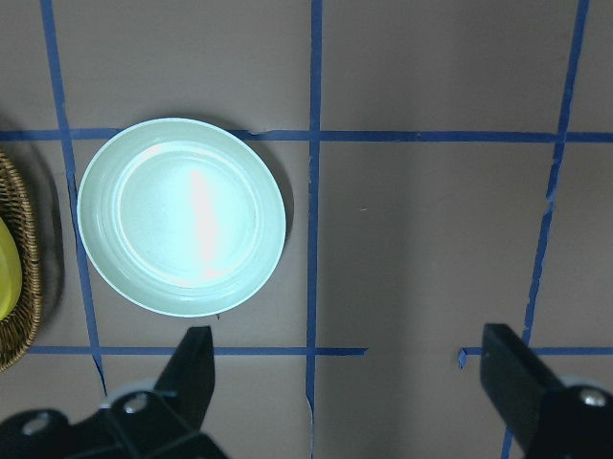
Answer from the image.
Compared to 0.14 m, is the plate wider? Write 1 for yes and 0 for no.
Answer: 1
depth from camera for the plate
Answer: 0.447 m
